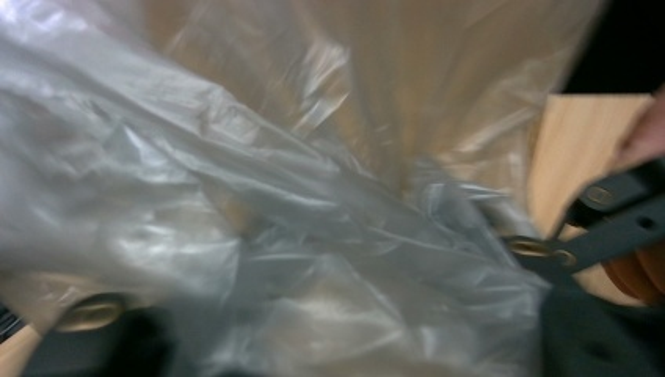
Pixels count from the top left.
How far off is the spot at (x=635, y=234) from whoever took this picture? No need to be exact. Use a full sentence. From the lens, the spot at (x=635, y=234) is about 76 mm away.
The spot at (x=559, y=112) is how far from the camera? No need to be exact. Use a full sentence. The spot at (x=559, y=112) lies at roughly 449 mm from the camera.
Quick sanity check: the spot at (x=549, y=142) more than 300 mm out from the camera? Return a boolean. True
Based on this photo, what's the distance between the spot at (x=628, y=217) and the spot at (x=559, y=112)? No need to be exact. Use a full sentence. Between the spot at (x=628, y=217) and the spot at (x=559, y=112), the distance is 452 mm.
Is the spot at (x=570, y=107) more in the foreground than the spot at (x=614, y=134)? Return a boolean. False
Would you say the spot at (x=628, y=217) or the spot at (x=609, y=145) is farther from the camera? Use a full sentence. From the camera's viewpoint, the farther of the spot at (x=628, y=217) and the spot at (x=609, y=145) is the spot at (x=609, y=145).
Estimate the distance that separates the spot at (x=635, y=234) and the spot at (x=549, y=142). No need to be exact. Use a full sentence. The segment joining the spot at (x=635, y=234) and the spot at (x=549, y=142) has a length of 387 mm.
